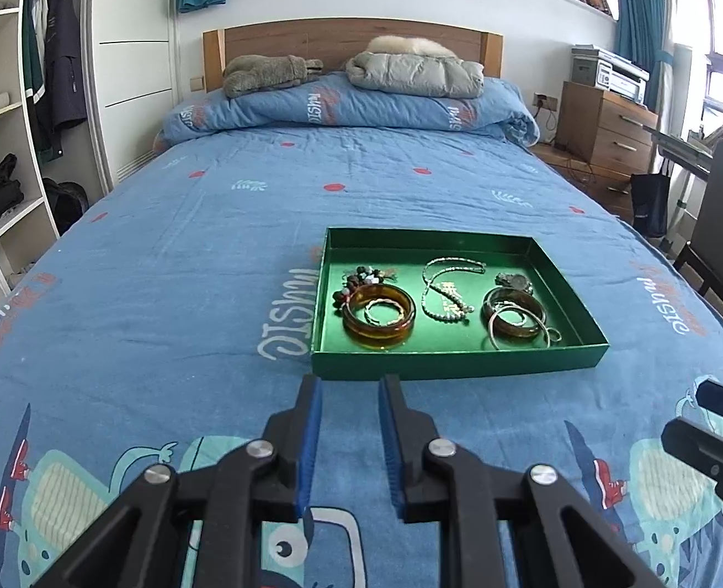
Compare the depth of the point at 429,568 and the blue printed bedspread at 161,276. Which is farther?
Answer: Farther: the blue printed bedspread at 161,276
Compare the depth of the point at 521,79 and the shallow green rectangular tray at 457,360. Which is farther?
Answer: Farther: the point at 521,79
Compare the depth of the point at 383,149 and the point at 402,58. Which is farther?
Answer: Farther: the point at 402,58
